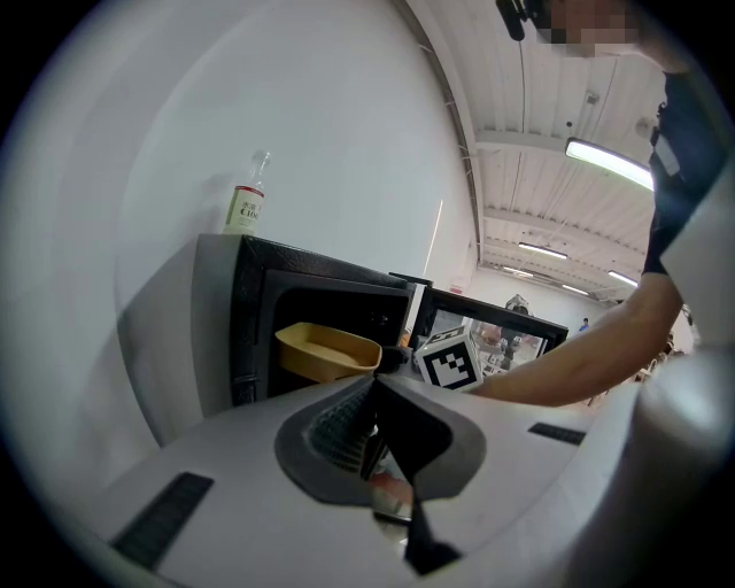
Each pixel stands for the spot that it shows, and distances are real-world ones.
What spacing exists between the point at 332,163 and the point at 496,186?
2.98m

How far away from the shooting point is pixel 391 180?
777mm

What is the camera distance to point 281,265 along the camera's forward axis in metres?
0.13

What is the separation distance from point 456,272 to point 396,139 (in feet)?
8.43

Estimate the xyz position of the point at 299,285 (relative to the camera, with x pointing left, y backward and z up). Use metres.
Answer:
(0.062, -0.147, 0.006)

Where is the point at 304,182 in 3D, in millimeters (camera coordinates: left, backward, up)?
(194, -452, 332)

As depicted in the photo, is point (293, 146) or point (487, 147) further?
point (487, 147)

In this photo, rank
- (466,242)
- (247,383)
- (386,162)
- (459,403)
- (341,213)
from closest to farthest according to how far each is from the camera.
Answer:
(459,403) → (247,383) → (341,213) → (386,162) → (466,242)

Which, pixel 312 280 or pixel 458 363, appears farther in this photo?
pixel 458 363

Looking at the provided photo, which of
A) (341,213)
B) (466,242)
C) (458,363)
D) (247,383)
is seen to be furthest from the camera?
(466,242)

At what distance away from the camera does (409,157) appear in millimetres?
843

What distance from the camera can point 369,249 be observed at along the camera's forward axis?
79.9 centimetres

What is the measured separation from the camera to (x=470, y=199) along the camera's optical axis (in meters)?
2.52

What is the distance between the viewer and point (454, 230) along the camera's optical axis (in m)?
2.03

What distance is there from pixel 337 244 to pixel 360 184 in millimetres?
267

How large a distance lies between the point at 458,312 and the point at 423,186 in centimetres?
107.0

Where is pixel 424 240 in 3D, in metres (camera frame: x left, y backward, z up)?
(-0.438, -1.315, 0.413)

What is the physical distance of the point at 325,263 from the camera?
16.8 cm

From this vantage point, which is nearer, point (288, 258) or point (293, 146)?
point (288, 258)

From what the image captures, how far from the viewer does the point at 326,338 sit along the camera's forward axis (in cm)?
32.8

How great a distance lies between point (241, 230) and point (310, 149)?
0.35 metres

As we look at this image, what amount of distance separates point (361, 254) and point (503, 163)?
8.242ft

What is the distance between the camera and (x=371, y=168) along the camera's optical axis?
649mm
